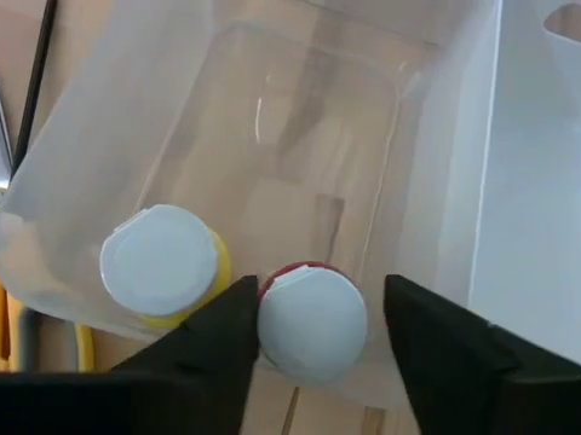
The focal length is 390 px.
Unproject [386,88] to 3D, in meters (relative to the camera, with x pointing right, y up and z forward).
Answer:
(0.059, 0.079, 0.242)

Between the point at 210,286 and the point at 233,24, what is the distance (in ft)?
0.65

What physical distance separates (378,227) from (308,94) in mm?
88

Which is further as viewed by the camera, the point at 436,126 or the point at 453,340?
the point at 436,126

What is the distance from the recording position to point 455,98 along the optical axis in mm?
194

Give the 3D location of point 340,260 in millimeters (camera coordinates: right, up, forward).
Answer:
(26, -23, 206)

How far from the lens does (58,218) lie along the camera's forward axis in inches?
7.48

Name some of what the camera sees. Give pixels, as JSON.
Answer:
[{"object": "clear container", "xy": [298, 121]}]

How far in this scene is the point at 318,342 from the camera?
0.307ft

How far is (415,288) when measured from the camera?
0.10 meters

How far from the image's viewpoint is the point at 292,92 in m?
0.23

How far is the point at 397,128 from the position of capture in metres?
0.23

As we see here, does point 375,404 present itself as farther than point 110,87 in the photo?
No

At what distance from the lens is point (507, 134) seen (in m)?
0.24

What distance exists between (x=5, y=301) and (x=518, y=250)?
26.0cm

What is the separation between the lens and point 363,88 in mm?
239

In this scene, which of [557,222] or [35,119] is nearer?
[35,119]

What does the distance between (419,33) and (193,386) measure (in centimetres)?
26.7
